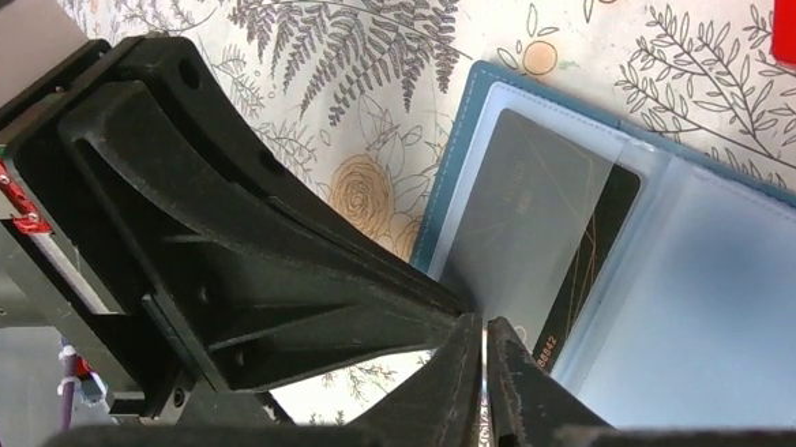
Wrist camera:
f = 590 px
Question: Which half, top or bottom, does the blue card holder at pixel x=772, y=319 occupy after the frame is given a three-quarter turn clockwise?
Answer: Top

Question: Which direction, right or left, would you tug the blue card holder at pixel x=772, y=319 to get it nearer the middle of the image?
Answer: Left

